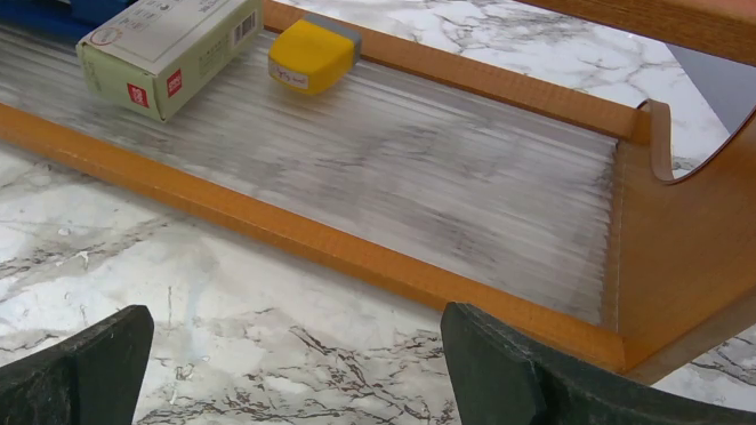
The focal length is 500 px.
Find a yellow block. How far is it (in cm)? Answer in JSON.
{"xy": [312, 55], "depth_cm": 29.7}
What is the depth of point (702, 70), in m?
0.385
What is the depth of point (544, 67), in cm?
37.3
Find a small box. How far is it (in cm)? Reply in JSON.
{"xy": [168, 38], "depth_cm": 27.2}
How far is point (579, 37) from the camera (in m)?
0.403
